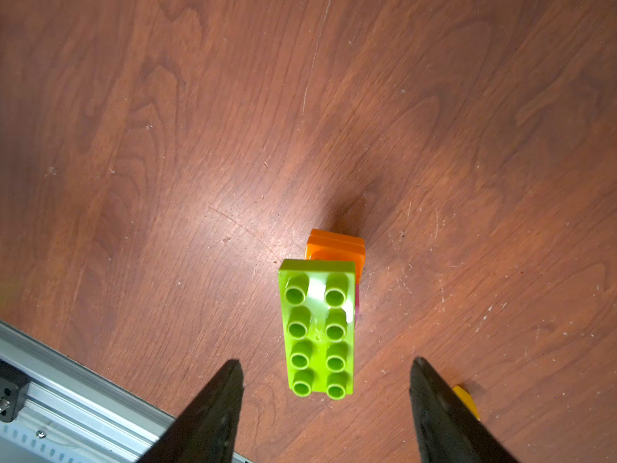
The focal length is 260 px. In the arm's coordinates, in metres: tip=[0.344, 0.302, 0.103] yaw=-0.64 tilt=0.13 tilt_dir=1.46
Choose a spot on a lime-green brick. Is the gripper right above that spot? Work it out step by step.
Lime-green brick: pixel (315, 283)
Where the gripper would land: (333, 323)
Error right in the image ≈ -0.009 m
Error up in the image ≈ 0.017 m
Image right, in the arm's axes = (cos(yaw), sin(yaw)) = (cos(-0.64), sin(-0.64)) = (0.802, -0.597)
Image up, in the arm's axes = (-sin(yaw), cos(yaw)) = (0.597, 0.802)
Move = error right · image right + error up · image up = -0.009 · (0.802, -0.597) + 0.017 · (0.597, 0.802) = (0.003, 0.019) m
Target = tip + move = (0.344, 0.302) + (0.003, 0.019) = (0.347, 0.321) m
Distance to move = √(0.003² + 0.019²) = 0.019 m
Lined up (within 0.02 m)? 0.019 < 0.02, so yes
